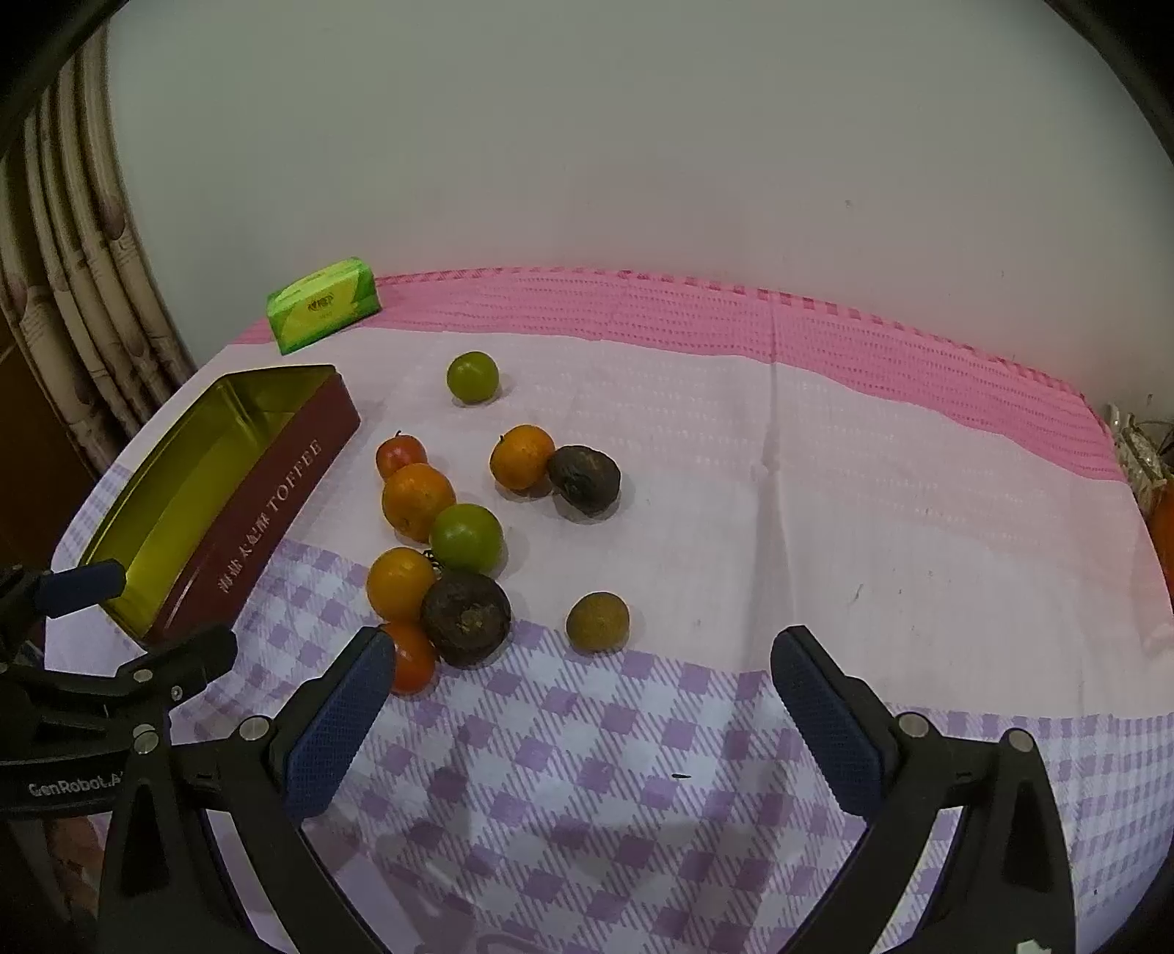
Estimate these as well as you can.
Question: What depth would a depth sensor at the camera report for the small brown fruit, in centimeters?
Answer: 17.7 cm.

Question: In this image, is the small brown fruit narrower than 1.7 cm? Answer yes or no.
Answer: No.

